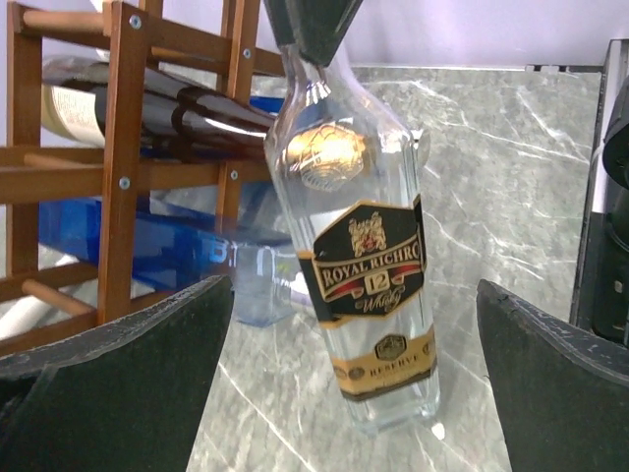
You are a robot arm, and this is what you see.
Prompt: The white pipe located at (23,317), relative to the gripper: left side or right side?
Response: left

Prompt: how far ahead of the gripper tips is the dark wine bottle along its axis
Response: 0.183m

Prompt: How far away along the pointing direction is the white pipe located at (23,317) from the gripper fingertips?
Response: 0.120m

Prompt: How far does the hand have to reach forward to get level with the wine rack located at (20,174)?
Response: 0.097m

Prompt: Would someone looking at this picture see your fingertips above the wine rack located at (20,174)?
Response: no

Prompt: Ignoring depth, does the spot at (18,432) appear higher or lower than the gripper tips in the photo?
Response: lower

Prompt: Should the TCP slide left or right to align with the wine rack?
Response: left

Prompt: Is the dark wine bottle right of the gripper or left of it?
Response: left

